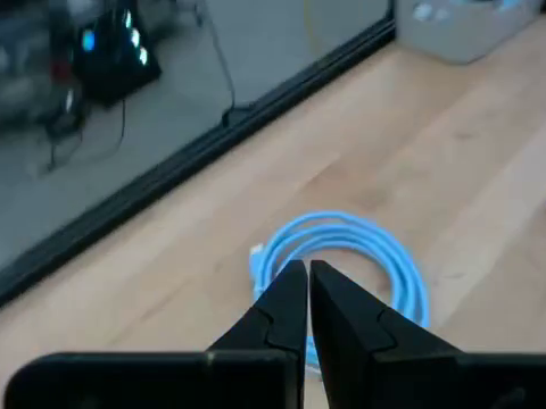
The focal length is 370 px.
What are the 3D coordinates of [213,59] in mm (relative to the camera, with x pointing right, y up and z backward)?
(-391, 947, -2411)

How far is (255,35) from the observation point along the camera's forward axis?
8.272ft

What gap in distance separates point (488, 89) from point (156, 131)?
1.813m

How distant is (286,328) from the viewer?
65mm

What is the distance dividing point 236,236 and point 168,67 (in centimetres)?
236.5

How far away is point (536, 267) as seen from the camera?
300 mm

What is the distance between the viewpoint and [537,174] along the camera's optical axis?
1.183 ft

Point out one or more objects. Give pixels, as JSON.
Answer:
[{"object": "blue coil", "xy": [341, 267]}]

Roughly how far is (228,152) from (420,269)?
10.37 inches

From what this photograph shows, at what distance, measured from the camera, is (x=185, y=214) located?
1.332 ft

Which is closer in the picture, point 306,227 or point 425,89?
point 306,227

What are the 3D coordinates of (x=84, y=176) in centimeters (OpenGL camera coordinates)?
(-95.8, 14.1, -186.1)

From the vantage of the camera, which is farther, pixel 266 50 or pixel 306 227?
pixel 266 50

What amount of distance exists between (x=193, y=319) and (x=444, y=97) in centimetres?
39.5

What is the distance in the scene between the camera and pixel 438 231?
33.8cm

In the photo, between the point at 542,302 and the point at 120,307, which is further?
the point at 120,307

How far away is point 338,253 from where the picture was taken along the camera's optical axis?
33.9cm

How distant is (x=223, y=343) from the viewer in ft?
0.201
